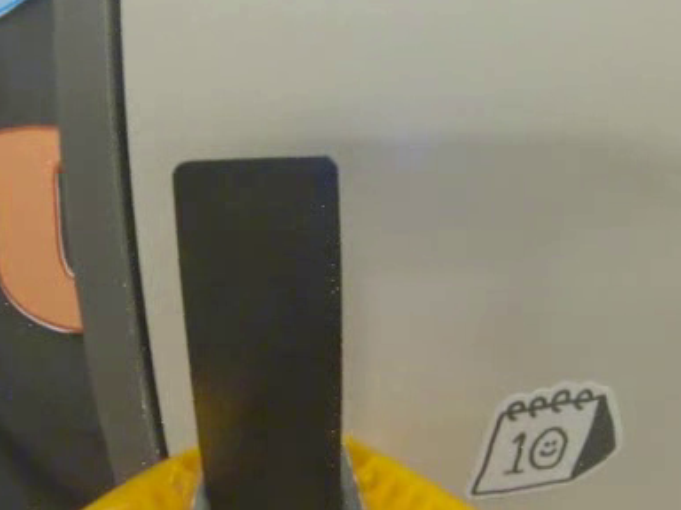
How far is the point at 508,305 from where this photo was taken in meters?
0.15

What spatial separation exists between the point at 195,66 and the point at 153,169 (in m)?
0.03

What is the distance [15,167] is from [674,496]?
29.09 inches

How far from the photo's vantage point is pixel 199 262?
10.8cm

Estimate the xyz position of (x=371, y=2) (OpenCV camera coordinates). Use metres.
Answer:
(0.010, -0.072, 0.132)

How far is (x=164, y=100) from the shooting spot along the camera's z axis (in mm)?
138

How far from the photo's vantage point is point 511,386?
0.513 feet

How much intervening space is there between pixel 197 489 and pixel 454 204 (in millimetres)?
99

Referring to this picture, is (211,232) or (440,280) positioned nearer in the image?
(211,232)

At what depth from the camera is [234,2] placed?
5.23 inches

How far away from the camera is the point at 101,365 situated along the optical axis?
15.3cm

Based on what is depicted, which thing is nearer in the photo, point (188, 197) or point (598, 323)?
point (188, 197)

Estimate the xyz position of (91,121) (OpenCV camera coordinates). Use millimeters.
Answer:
(-64, -40, 137)

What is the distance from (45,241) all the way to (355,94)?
2.053 feet

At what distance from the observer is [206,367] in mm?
113

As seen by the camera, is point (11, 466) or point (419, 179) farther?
point (11, 466)

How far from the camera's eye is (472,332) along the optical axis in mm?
153

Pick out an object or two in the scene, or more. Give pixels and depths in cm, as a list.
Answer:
- white shoe cabinet door [522,163]: 14.2 cm
- black handle [256,360]: 11.3 cm
